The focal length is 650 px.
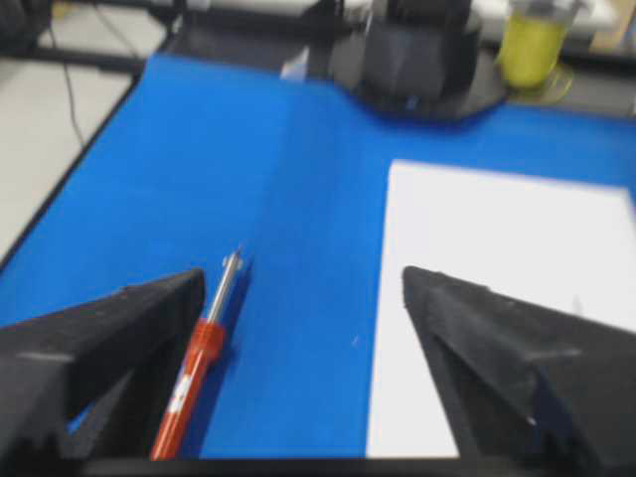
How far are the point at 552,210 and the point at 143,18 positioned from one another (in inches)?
23.90

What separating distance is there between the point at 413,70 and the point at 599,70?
28.2 cm

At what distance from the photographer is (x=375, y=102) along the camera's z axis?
0.652 meters

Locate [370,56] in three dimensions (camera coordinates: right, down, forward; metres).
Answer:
(0.057, -0.196, 0.660)

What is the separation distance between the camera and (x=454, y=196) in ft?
1.911

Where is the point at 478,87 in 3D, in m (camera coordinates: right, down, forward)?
(0.174, -0.169, 0.684)

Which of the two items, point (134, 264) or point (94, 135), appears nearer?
point (134, 264)

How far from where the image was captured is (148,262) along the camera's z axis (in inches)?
20.18

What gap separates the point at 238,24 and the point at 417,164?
1.207 feet

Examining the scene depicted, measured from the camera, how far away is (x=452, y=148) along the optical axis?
641 millimetres

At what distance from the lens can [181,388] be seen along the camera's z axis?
0.401 metres

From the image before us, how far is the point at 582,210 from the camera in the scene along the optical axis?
0.572m

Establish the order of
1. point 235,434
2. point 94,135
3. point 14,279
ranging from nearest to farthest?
point 235,434, point 14,279, point 94,135

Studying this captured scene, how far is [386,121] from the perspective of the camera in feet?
2.220

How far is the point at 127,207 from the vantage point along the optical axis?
56.2 centimetres

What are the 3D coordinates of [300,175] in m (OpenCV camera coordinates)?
(-0.012, -0.068, 0.602)

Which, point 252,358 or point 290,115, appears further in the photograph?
point 290,115

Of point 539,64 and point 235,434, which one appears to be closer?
point 235,434

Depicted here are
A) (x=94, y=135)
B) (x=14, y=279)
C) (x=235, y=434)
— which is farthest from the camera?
(x=94, y=135)

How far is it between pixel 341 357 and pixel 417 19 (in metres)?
0.340

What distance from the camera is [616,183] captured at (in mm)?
604

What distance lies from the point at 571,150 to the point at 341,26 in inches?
12.97

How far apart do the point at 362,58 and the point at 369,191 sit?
0.204 meters
